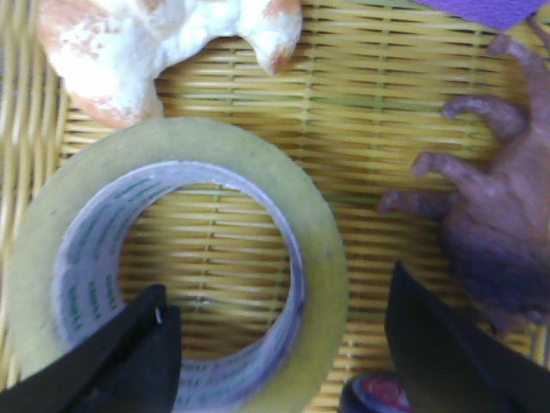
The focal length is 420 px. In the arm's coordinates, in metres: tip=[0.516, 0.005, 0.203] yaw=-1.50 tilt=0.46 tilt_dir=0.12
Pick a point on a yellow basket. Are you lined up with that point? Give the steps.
Yellow basket: pixel (352, 107)
Going straight down, the gripper lands at: (284, 301)
Gap right in the image ≈ 0.032 m
Gap up in the image ≈ 0.077 m
Image right, in the arm's axes = (cos(yaw), sin(yaw)) = (cos(-1.50), sin(-1.50)) = (0.071, -0.997)
Image up, in the arm's axes = (-sin(yaw), cos(yaw)) = (0.997, 0.071)
Move = gap right × image right + gap up × image up = 0.032 × (0.071, -0.997) + 0.077 × (0.997, 0.071) = (0.079, -0.026) m
New position = tip + move = (0.516, 0.005) + (0.079, -0.026) = (0.595, -0.021) m
Distance to move = √(0.079² + (-0.026)²) = 0.083 m
Lined up (within 0.02 m)? 0.083 ≥ 0.02, so no
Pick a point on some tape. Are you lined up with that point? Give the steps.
Tape: pixel (62, 288)
Going straight down, the gripper lands at: (284, 301)
Gap right in the image ≈ -0.073 m
Gap up in the image ≈ 0.006 m
Image right, in the arm's axes = (cos(yaw), sin(yaw)) = (cos(-1.50), sin(-1.50)) = (0.071, -0.997)
Image up, in the arm's axes = (-sin(yaw), cos(yaw)) = (0.997, 0.071)
Move = gap right × image right + gap up × image up = -0.073 × (0.071, -0.997) + 0.006 × (0.997, 0.071) = (0.001, 0.073) m
New position = tip + move = (0.516, 0.005) + (0.001, 0.073) = (0.517, 0.078) m
Distance to move = √(0.001² + 0.073²) = 0.073 m
Lined up (within 0.02 m)? 0.073 ≥ 0.02, so no
